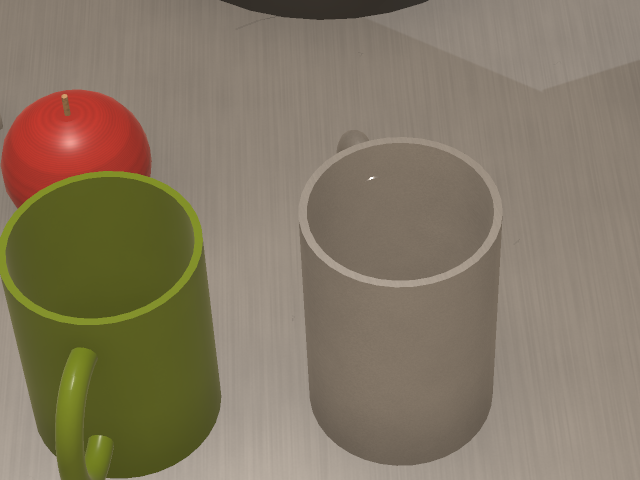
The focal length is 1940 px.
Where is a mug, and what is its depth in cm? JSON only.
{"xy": [403, 336], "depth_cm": 68.4}
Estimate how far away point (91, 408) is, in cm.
71.0
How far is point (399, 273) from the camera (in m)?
0.764
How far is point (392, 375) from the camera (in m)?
0.701
